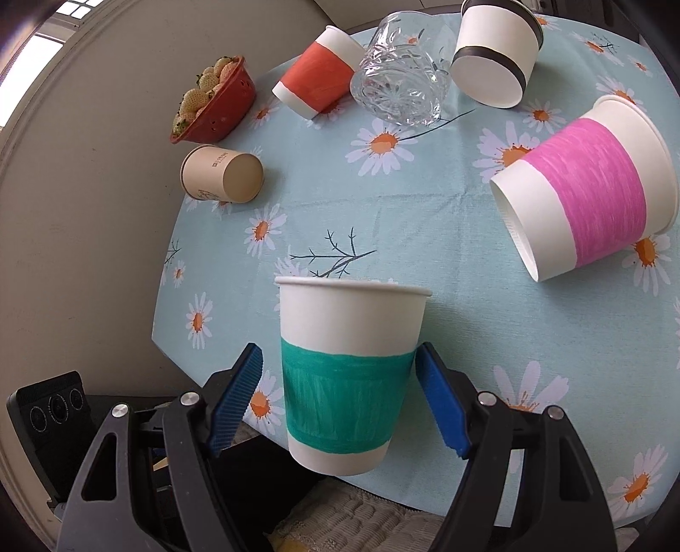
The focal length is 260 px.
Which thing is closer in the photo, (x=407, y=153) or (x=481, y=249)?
(x=481, y=249)

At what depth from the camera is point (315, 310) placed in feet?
0.31

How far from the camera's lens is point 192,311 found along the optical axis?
28.3cm

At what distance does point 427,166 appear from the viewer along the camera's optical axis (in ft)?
0.53

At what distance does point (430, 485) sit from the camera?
0.372 feet

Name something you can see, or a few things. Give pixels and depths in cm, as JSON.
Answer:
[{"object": "green-banded white paper cup", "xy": [346, 383], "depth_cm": 9.4}]

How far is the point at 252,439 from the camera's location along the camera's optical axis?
36.2 cm

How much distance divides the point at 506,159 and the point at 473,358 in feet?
0.41

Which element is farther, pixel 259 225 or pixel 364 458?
pixel 259 225

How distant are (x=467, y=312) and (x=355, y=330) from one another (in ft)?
0.25

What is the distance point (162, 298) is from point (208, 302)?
155 mm

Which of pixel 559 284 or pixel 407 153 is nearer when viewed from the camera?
pixel 559 284

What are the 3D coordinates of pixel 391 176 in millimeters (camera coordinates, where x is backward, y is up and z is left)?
(-174, 76, -40)

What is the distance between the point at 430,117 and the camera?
156 millimetres

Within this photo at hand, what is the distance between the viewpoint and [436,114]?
0.15m

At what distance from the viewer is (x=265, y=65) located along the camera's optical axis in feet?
2.36

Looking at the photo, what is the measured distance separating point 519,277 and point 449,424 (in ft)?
0.30

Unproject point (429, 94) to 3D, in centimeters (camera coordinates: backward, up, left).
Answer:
(-13.3, 12.5, -6.2)
